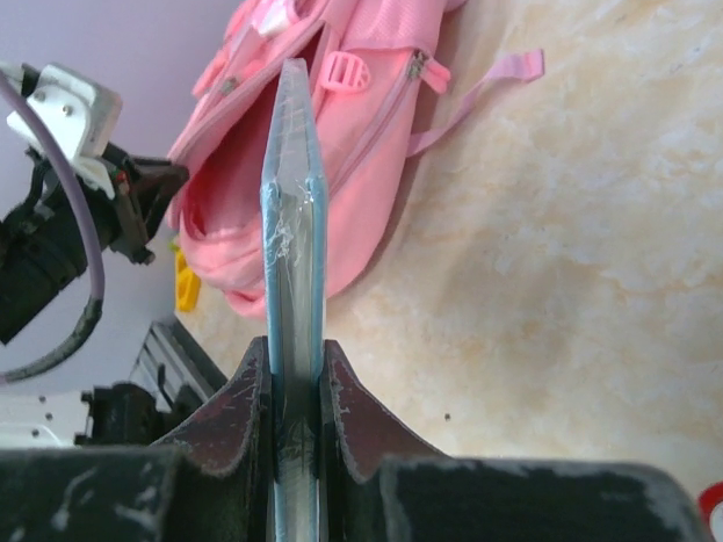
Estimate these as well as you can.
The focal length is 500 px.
In the depth comparison of the thin blue booklet at x=293, y=215 and the point at x=384, y=395, the closer one is the thin blue booklet at x=293, y=215.
Between the point at x=20, y=287 and the point at x=486, y=55, the one more in the foreground is the point at x=20, y=287.
Of the point at x=147, y=135 and the point at x=696, y=185, the lower depth value goes to the point at x=696, y=185.
The camera depth at the point at x=434, y=435 is 38.3 centimeters.
Measured from the camera, the point at x=128, y=325 is 83.0 centimeters away.
